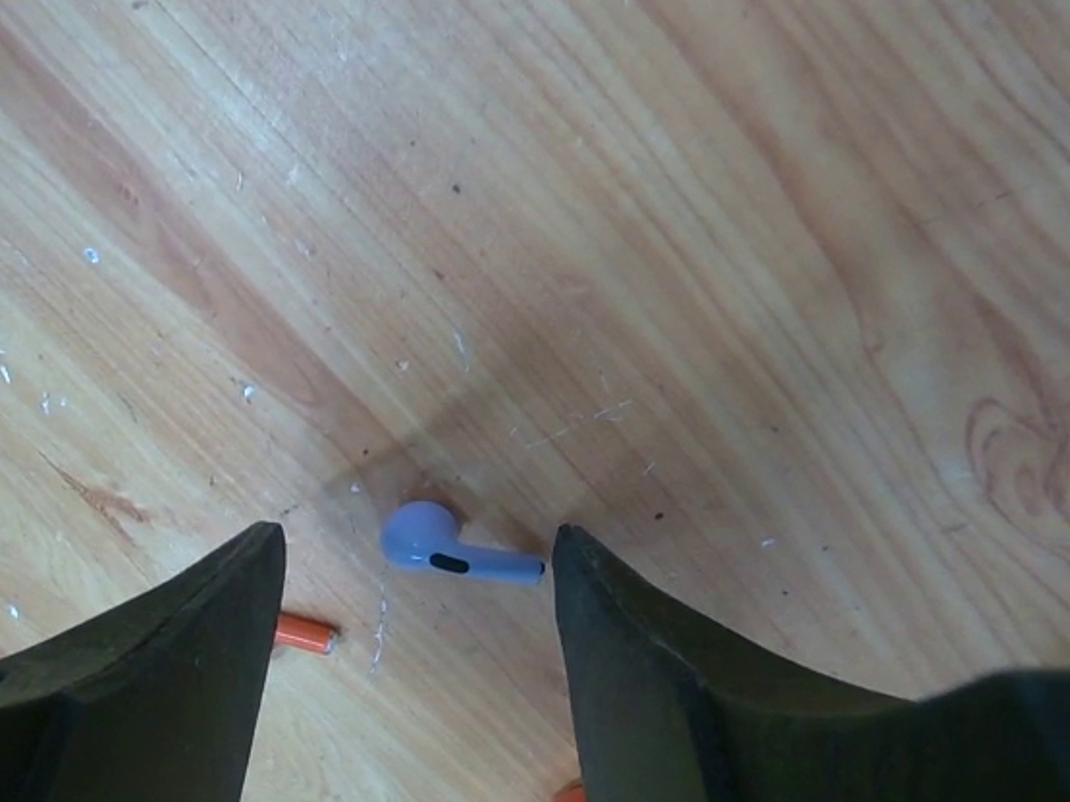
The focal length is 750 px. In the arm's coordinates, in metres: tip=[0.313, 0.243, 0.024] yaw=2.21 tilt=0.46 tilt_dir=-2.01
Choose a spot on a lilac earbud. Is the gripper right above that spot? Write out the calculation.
Lilac earbud: pixel (423, 529)
Going straight down, the gripper lands at: (416, 544)
Error right in the image ≈ 0.001 m
Error up in the image ≈ 0.004 m
Image right, in the arm's axes = (cos(yaw), sin(yaw)) = (cos(2.21), sin(2.21)) = (-0.597, 0.803)
Image up, in the arm's axes = (-sin(yaw), cos(yaw)) = (-0.803, -0.597)
Move = error right × image right + error up × image up = 0.001 × (-0.597, 0.803) + 0.004 × (-0.803, -0.597) = (-0.004, -0.002) m
New position = tip + move = (0.313, 0.243) + (-0.004, -0.002) = (0.309, 0.241) m
Distance to move = √((-0.004)² + (-0.002)²) = 0.004 m
Lined up (within 0.02 m)? 0.004 < 0.02, so yes
